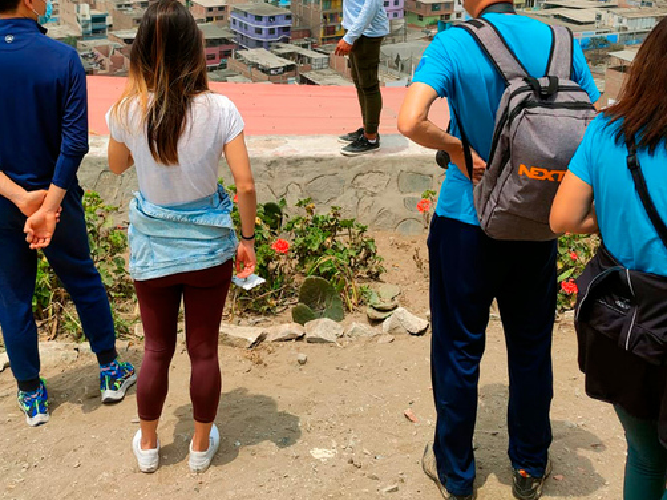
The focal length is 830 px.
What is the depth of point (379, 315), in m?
3.350
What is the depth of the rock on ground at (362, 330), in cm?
321.7
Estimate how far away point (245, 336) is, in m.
3.127
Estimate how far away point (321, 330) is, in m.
3.176
